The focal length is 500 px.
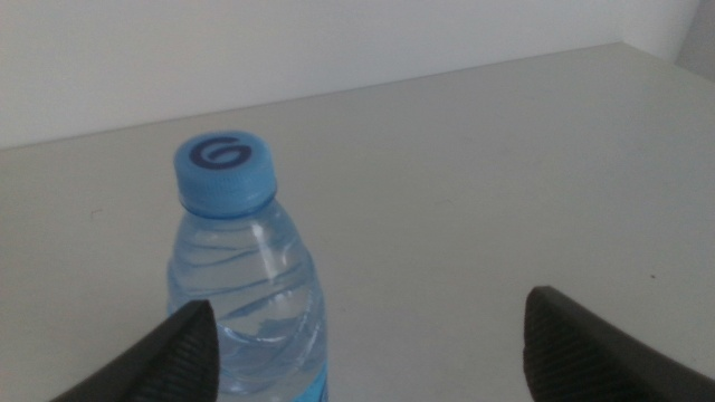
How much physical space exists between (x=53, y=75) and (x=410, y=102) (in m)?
0.341

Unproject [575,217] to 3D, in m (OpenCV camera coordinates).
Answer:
(0.175, 0.012, 0.415)

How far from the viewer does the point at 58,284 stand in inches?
12.78

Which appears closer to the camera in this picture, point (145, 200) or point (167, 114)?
point (145, 200)

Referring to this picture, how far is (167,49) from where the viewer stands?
1.509 ft

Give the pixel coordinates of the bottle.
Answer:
(241, 278)

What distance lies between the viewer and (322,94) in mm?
562

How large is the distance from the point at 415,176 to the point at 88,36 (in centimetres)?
30.0

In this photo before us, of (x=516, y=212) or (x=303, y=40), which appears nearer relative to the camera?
(x=516, y=212)

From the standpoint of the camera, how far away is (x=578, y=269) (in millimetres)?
366

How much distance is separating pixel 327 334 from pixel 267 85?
1.010ft

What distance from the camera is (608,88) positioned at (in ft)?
2.036

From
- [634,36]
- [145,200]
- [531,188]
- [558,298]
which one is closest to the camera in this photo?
[558,298]

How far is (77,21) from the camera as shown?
16.33 inches

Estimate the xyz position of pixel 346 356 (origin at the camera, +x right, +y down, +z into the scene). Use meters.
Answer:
(-0.009, 0.090, 0.295)

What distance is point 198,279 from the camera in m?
0.186

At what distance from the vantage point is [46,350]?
0.940 feet

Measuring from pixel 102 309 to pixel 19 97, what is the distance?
0.777ft
